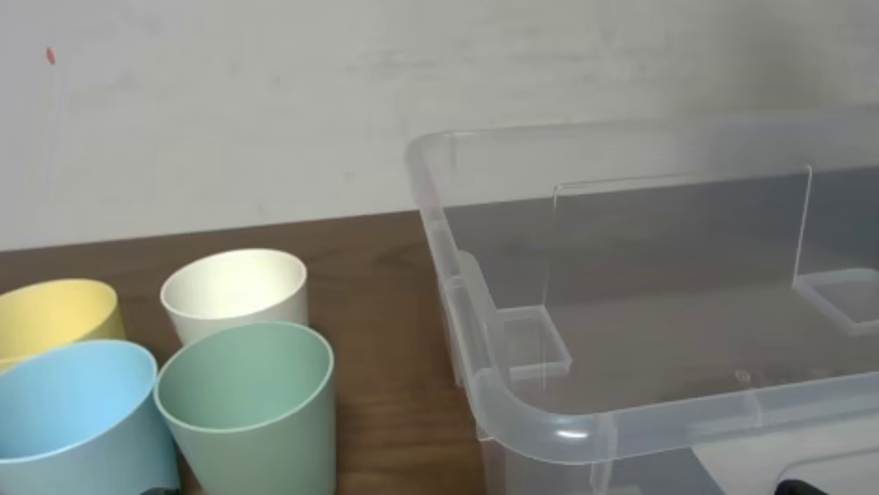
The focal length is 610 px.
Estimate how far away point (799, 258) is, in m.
0.468
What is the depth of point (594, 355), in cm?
40.2
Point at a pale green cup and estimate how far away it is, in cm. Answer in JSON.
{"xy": [245, 383], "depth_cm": 30.8}
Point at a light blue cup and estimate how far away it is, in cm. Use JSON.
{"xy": [55, 432], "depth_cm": 28.6}
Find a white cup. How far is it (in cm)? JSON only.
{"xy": [241, 288], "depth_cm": 36.5}
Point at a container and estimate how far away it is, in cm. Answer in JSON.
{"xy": [747, 290], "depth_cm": 46.5}
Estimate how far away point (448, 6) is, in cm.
52.3
